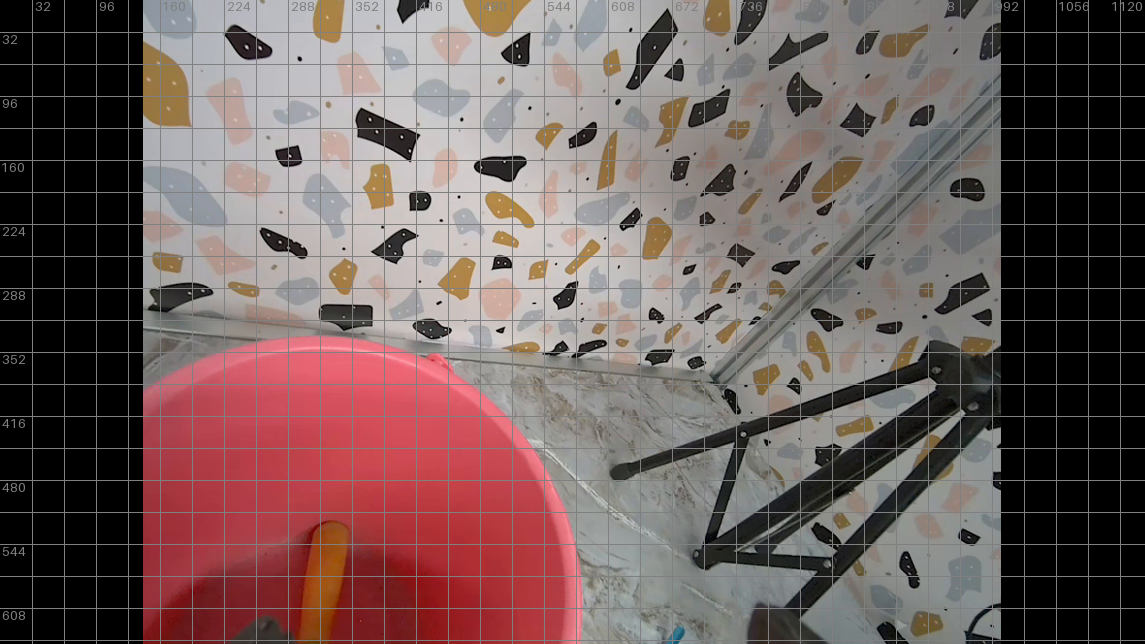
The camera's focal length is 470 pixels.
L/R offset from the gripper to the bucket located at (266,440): left by 14.2 centimeters
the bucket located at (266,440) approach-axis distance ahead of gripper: 15.4 centimeters
